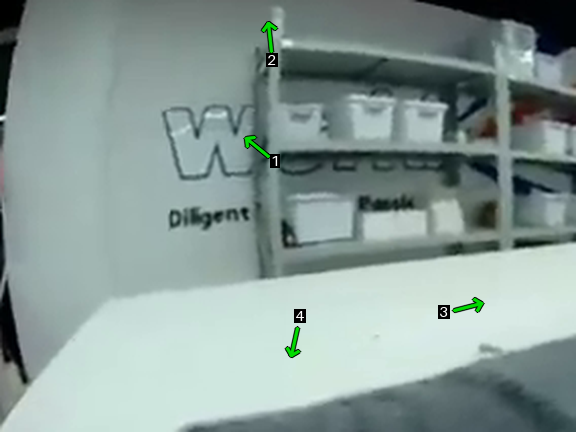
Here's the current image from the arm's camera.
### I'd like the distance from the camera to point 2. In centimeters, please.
283.9 centimeters

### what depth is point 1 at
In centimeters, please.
280.9 centimeters

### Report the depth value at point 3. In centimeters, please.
65.7 centimeters

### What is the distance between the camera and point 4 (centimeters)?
51.5 centimeters

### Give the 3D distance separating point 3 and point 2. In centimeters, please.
269.2 centimeters

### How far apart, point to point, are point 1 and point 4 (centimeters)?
240.6 centimeters

